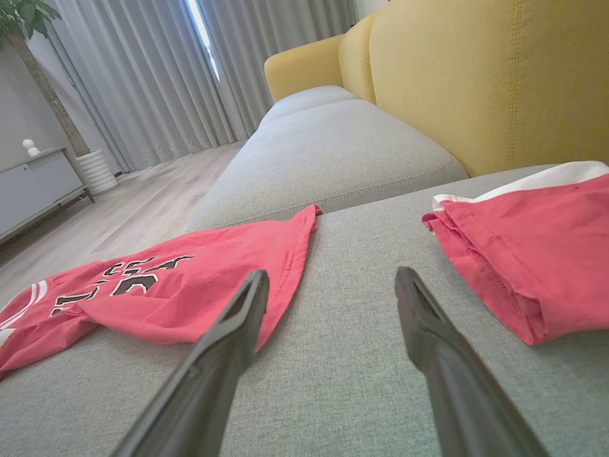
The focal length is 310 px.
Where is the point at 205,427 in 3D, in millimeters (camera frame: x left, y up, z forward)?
(22, -44, 68)

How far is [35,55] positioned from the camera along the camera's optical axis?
301.7cm

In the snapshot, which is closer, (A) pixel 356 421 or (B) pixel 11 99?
(A) pixel 356 421

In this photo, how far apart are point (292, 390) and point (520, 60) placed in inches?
20.75

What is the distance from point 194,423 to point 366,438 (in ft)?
0.349

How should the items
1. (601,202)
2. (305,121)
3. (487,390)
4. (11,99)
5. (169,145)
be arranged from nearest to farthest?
(487,390), (601,202), (305,121), (11,99), (169,145)

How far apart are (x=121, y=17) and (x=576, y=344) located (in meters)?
4.113

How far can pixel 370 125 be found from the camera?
33.33 inches

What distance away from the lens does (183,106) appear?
3511 millimetres

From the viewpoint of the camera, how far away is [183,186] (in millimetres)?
2428

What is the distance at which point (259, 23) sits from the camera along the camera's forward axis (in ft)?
10.427

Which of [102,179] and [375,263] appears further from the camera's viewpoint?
[102,179]

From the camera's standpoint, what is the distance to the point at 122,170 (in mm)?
3776

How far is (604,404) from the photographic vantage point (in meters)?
0.120

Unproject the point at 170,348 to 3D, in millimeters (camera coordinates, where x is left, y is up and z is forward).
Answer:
(101, -91, 238)

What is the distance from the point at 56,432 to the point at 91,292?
174 mm

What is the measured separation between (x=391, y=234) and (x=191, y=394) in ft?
0.853

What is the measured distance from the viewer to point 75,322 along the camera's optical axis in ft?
0.938

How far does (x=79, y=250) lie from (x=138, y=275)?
1.818 metres

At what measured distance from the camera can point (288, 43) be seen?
3.247m

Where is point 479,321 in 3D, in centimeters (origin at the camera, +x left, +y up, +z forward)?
(-10.8, -5.7, 18.2)

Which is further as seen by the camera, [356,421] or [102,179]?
[102,179]

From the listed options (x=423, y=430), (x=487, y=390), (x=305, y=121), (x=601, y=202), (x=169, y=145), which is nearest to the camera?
(x=487, y=390)
